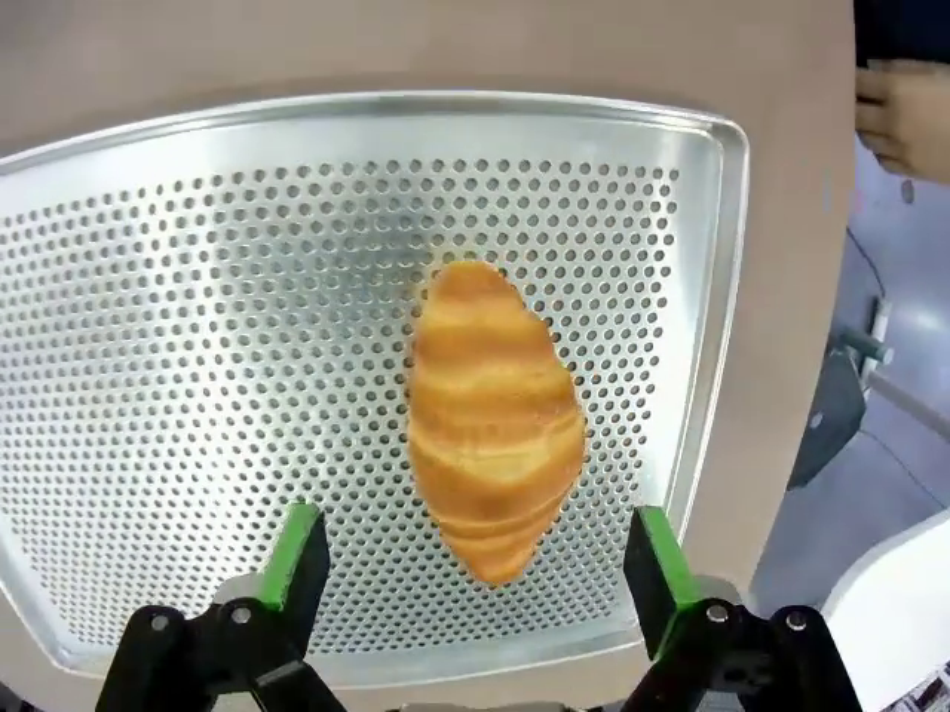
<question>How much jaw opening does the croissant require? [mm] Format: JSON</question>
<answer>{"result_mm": 66}</answer>
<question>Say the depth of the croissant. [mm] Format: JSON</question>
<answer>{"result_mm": 180}</answer>
